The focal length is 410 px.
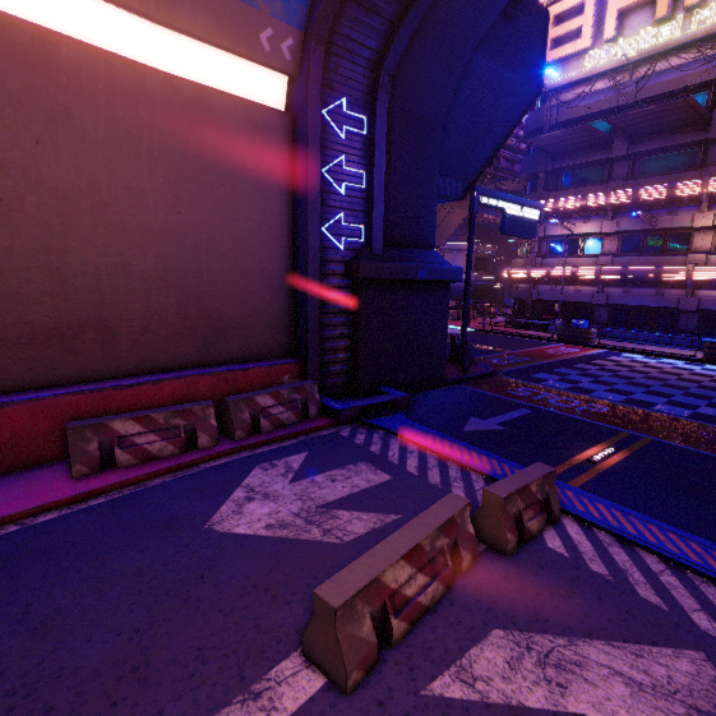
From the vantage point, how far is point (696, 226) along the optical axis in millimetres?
22591

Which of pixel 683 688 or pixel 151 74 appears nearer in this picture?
pixel 683 688

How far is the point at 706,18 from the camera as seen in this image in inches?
818

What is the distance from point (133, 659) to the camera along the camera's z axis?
4.02 meters

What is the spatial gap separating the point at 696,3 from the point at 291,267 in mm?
26821

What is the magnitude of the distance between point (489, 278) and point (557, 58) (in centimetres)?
3713

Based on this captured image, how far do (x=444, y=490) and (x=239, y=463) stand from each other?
4.01 m

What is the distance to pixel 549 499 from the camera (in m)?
6.17

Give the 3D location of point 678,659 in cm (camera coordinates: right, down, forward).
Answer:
(323, 303, 395)

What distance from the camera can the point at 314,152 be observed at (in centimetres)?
1027

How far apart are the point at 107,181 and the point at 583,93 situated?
3057 centimetres

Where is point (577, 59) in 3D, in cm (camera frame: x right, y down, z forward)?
(1430, -1937, 2601)

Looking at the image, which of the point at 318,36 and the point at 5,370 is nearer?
the point at 5,370

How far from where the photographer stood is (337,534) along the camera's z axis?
19.5 ft

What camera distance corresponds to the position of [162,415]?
806 centimetres

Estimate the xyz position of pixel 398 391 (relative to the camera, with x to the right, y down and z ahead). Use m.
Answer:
(1.23, 0.99, 11.98)

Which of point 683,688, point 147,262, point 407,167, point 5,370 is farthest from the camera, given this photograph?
point 407,167

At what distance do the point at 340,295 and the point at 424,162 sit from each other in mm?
5212

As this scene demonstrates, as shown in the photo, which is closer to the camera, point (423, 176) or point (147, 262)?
point (147, 262)

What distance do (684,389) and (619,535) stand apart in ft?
39.4

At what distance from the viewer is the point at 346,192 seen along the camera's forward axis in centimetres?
1126

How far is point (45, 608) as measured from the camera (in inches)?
182

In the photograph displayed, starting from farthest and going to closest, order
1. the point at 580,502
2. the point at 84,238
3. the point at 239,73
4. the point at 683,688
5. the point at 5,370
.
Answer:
the point at 239,73 > the point at 84,238 > the point at 5,370 > the point at 580,502 > the point at 683,688
